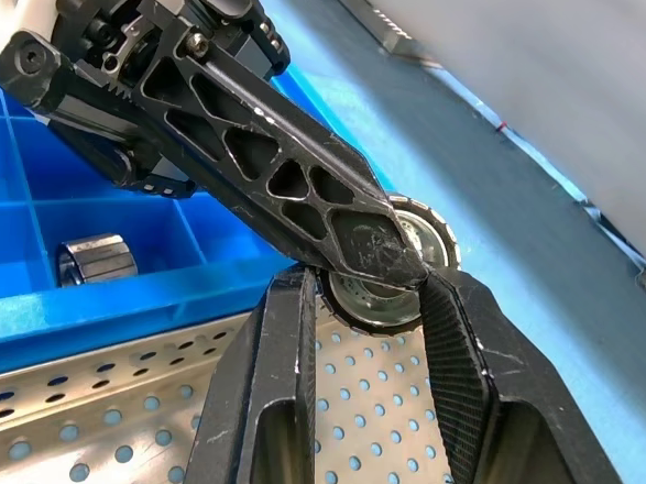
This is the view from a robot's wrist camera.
The distance from the camera to pixel (543, 81) exceeds that to pixel (631, 289) by 8.6 cm.
The range from the camera to pixel (383, 30) is 63.9 cm.
In camera coordinates, pixel (569, 371) has a depth of 30.6 cm.
Pixel (436, 227) appears at a camera distance of 10.4 cm.
Between pixel (633, 414) and pixel (426, 26), the object deeper in the scene is pixel (426, 26).
